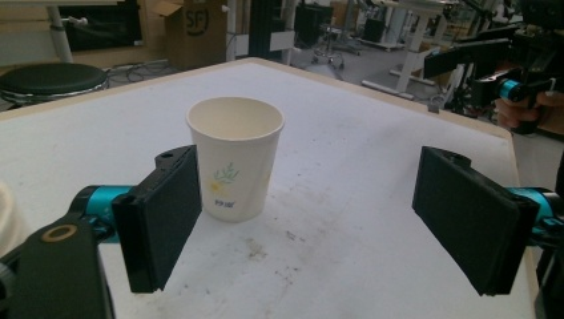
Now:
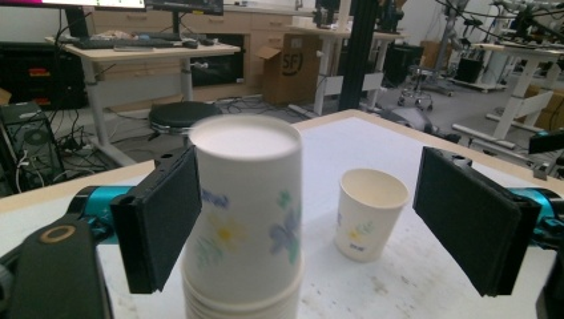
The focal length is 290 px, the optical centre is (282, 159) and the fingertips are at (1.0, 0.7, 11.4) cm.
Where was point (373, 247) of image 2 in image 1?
[245, 200]
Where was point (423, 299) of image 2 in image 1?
[311, 256]
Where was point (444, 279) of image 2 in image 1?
[339, 226]
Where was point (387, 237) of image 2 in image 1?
[265, 183]
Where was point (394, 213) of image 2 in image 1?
[264, 147]
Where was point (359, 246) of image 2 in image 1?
[226, 201]
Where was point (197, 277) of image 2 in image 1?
out of view
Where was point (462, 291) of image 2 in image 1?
[358, 236]
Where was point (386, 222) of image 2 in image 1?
[255, 161]
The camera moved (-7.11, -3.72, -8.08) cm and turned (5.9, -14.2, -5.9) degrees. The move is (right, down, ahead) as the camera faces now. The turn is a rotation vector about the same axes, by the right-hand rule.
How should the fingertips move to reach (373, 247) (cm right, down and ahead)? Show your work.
Match in image 1: (245, 200)
Lens distortion: small
With the camera's turn undone = (245, 200) rotated by (-5.9, 14.2, 5.9) degrees = (311, 231)
Parallax in x = 311 - 373 = -62 px
Pixels from centre = 311 - 282 = 29 px
Depth = (focal length · move right - pixels from centre · move ahead) / parallax = (290 · (-7.11) - 29 · (-8.08)) / (-62) = (-2061.9 - (-234.32)) / (-62) = -1827.58 / (-62) = 29.5 cm
Right of the camera ≈ 9.3 cm
Down from the camera ≈ 9.1 cm
Offset = (right, down, depth) - fingertips = (9.3, 9.1, 29.5) - (1.0, 0.7, 11.4) = (8.3, 8.4, 18.1) cm
If I closed now, would that point be between the fingertips? no
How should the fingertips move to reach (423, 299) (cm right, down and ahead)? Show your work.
Match in image 1: (311, 256)
Lens distortion: small
With the camera's turn undone = (311, 256) rotated by (-5.9, 14.2, 5.9) degrees = (377, 304)
Parallax in x = 377 - 423 = -46 px
Pixels from centre = 377 - 282 = 95 px
Depth = (focal length · move right - pixels from centre · move ahead) / parallax = (290 · (-7.11) - 95 · (-8.08)) / (-46) = (-2061.9 - (-767.6)) / (-46) = -1294.3 / (-46) = 28.1 cm
Right of the camera ≈ 13.8 cm
Down from the camera ≈ 13.7 cm
Offset = (right, down, depth) - fingertips = (13.8, 13.7, 28.1) - (1.0, 0.7, 11.4) = (12.8, 13.0, 16.7) cm
If I closed now, would that point be between the fingertips? no
